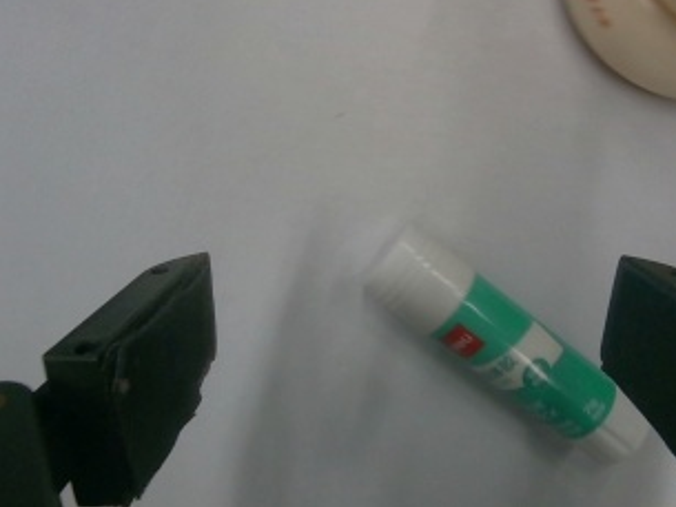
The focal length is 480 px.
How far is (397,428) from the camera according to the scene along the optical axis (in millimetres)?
156

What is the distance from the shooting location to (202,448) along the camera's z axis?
0.491 ft

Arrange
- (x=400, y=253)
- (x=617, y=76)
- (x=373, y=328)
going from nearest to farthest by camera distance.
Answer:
(x=400, y=253) → (x=373, y=328) → (x=617, y=76)

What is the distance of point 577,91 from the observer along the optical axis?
178mm

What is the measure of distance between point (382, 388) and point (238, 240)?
68 millimetres

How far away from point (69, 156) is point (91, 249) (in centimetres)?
3.1

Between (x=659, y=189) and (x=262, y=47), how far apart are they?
0.155 metres

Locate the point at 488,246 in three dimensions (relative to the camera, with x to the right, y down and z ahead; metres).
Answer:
(0.053, -0.002, 0.167)

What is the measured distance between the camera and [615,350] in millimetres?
89

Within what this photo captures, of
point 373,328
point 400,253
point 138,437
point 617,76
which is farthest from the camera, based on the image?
point 617,76

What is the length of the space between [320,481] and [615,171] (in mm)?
152

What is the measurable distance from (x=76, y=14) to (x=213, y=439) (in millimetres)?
145

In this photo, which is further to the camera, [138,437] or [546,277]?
[546,277]

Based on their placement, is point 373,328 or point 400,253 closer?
point 400,253

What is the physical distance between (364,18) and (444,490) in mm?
165

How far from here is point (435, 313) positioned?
13.9 centimetres

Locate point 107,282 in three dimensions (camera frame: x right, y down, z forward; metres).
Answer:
(-0.071, 0.009, 0.153)

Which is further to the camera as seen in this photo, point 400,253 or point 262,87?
point 262,87

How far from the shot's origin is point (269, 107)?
0.165 m

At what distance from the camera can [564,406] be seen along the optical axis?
13.9cm

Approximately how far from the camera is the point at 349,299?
6.29 inches

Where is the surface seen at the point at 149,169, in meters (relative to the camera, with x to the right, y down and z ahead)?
(-0.061, -0.027, 0.158)

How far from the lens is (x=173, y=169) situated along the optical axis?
0.522 feet
